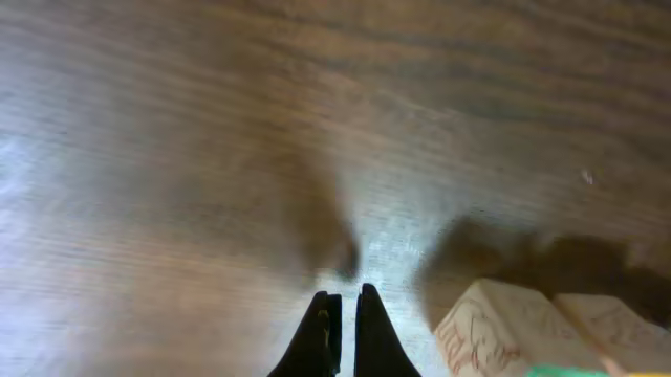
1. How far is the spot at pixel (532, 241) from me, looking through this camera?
10.8cm.
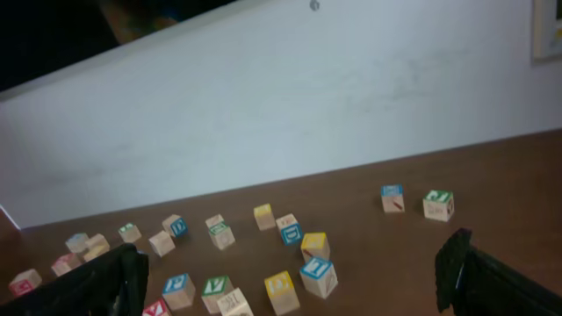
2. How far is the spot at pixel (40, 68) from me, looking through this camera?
68.7cm.
